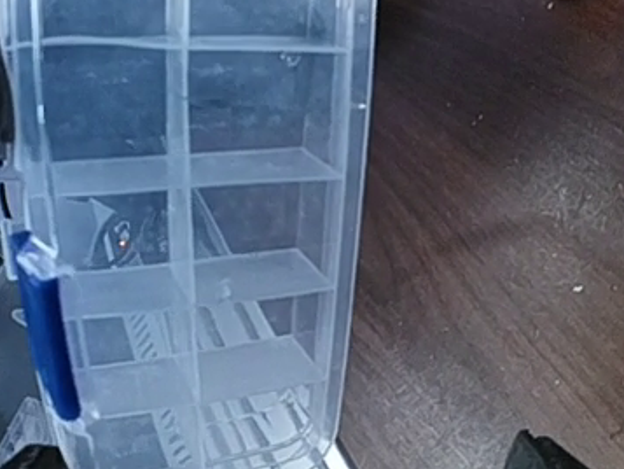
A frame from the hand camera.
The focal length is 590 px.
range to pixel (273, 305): 12.0cm
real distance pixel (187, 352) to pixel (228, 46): 5.9cm
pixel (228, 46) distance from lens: 9.6cm
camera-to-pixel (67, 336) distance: 10.3cm
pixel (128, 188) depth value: 9.7cm
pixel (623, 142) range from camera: 29.2cm
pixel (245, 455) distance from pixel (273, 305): 3.7cm
